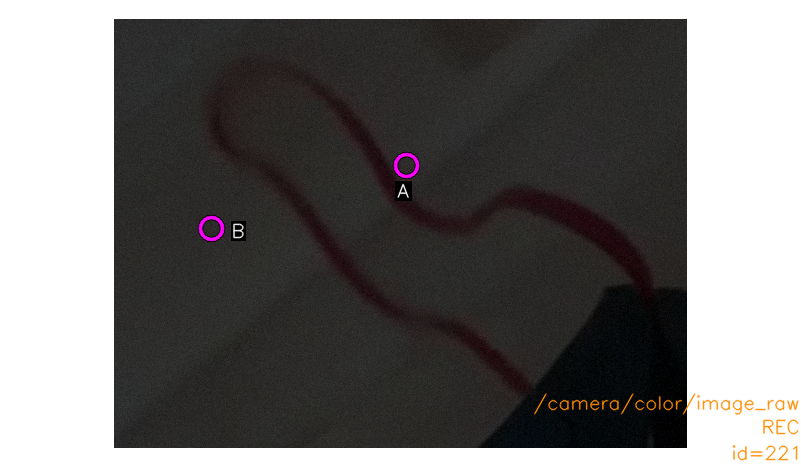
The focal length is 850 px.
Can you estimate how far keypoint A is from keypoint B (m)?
0.050
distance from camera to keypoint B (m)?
0.213
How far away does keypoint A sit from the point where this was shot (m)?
0.202
